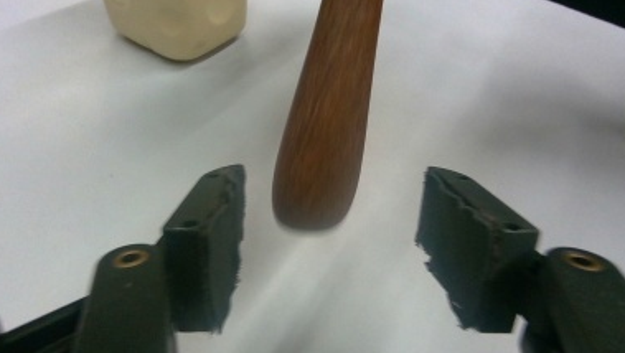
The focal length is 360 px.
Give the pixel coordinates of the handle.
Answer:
(325, 124)

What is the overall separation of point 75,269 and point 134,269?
0.115 meters

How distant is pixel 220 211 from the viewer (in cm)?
7.8

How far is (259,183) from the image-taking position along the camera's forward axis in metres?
0.200

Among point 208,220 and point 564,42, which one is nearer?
point 208,220

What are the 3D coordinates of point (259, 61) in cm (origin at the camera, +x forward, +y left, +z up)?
(27.5, 4.1, 8.8)

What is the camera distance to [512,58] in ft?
1.112

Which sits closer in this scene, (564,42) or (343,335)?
(343,335)

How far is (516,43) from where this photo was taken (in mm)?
360

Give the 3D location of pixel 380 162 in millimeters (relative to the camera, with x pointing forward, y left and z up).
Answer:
(225, -42, 9)

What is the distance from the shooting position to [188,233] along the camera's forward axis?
0.231 ft

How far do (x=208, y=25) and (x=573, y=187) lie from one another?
266 mm

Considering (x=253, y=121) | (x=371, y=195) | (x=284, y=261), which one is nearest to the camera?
(x=284, y=261)

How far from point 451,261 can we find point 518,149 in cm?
20.5

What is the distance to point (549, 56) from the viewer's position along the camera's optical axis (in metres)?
0.352

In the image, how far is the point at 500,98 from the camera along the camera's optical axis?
293mm

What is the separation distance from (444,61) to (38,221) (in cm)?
31.3

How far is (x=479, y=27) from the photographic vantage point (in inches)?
14.61
